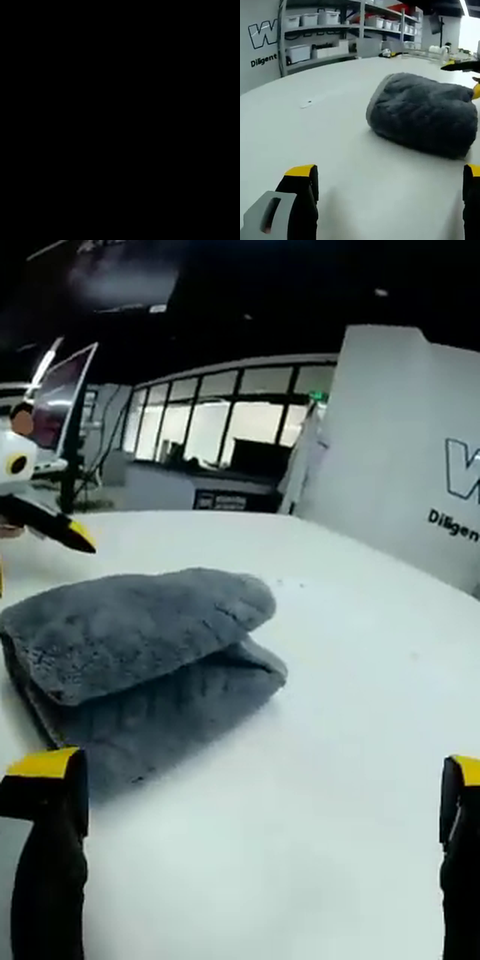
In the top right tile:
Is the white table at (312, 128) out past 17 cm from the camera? yes
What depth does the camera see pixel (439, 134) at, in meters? 0.153 m
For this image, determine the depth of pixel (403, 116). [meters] 0.179 m
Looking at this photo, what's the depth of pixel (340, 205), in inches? 5.0 in
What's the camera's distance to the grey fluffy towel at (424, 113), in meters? 0.164 m
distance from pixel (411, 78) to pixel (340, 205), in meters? 0.228 m
